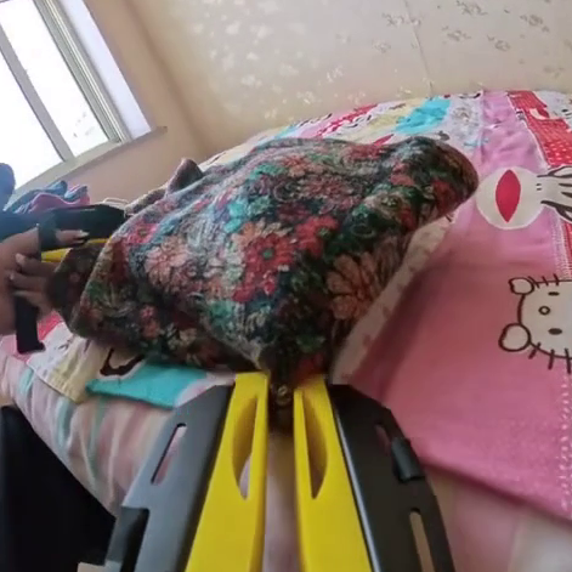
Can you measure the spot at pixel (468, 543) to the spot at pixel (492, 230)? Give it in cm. 27.9 centimetres.
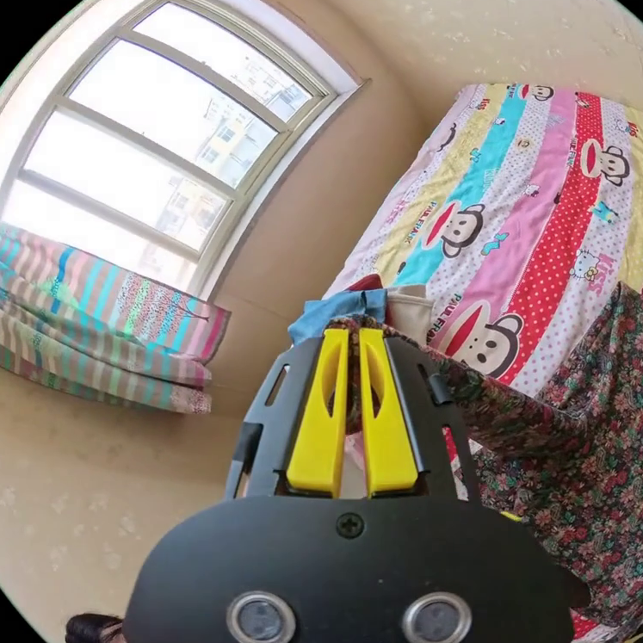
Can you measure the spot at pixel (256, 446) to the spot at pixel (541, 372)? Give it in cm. 44.3 centimetres.
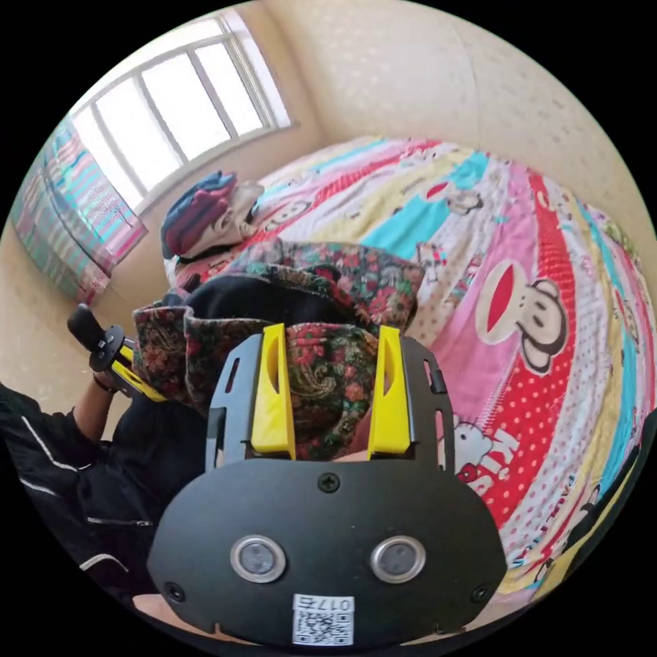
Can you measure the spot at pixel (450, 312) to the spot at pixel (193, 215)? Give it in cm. 66.2 centimetres.
